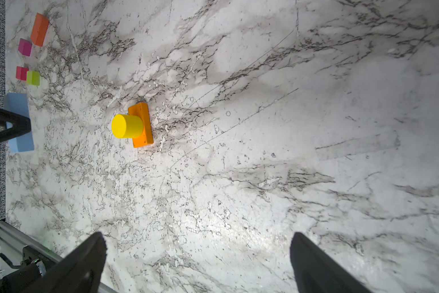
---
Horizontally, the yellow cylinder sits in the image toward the left.
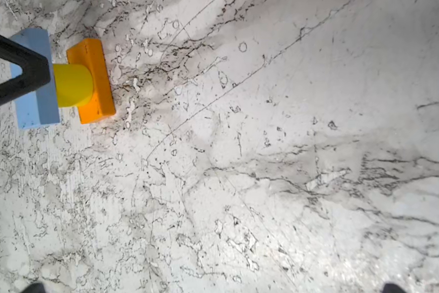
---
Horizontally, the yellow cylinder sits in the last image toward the left.
